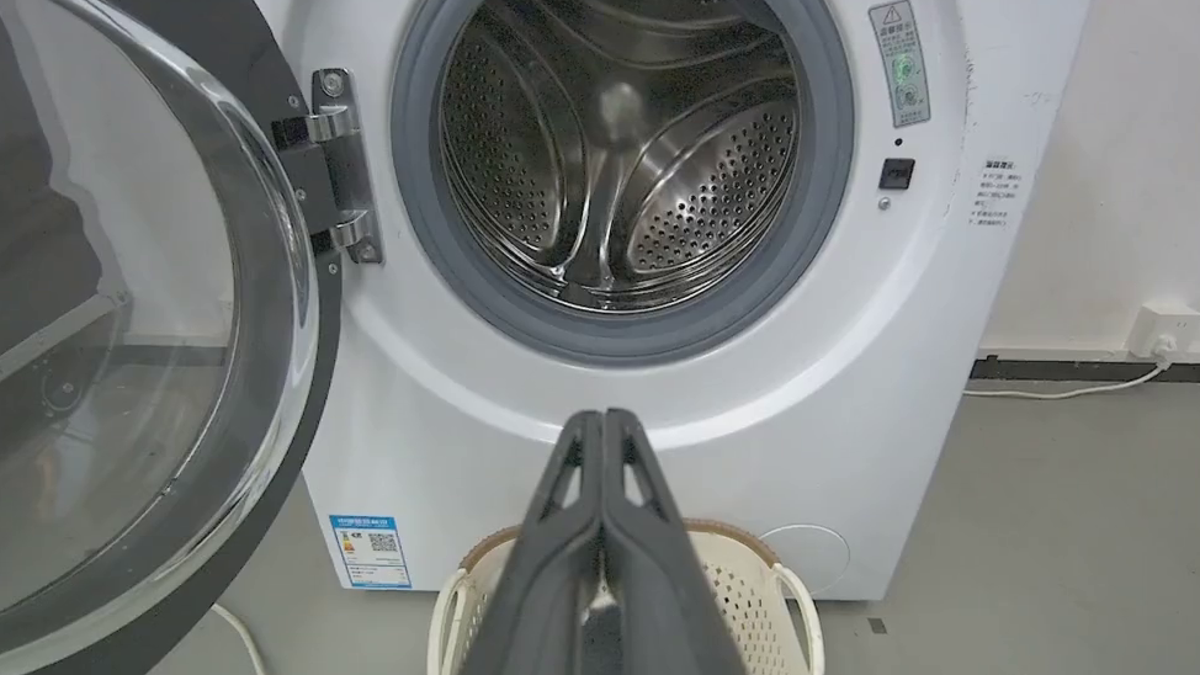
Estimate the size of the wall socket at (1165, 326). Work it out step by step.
Real size ≈ 10.6 cm
Opposite edges: (1153, 357), (1176, 300)
Size in the image = sqrt((1176 - 1153)^2 + (357 - 300)^2) = 61 px
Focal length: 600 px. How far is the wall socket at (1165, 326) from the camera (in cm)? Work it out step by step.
Depth = focal length * real size / size in the image = 600 * 10.6 / 61 = 104.3 cm
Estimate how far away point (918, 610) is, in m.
0.682
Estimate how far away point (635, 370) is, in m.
0.530
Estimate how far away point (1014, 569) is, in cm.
73.4
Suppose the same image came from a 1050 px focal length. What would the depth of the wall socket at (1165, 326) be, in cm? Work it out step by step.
Depth = focal length * real size / size in the image = 1050 * 10.6 / 61 = 182.5 cm
